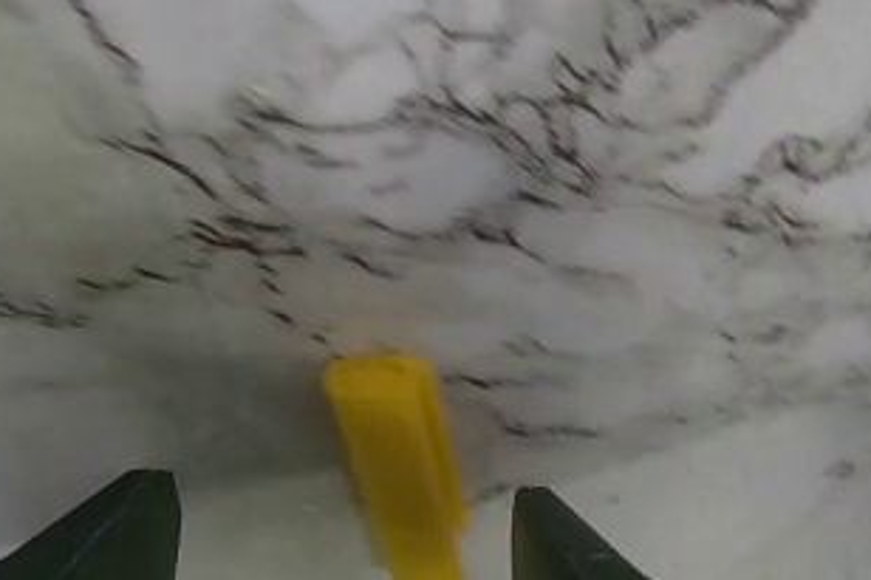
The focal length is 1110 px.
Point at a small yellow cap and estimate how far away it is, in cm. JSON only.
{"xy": [386, 394], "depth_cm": 14.9}
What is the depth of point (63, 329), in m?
0.137
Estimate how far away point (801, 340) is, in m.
0.175
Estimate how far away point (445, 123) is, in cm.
13.9
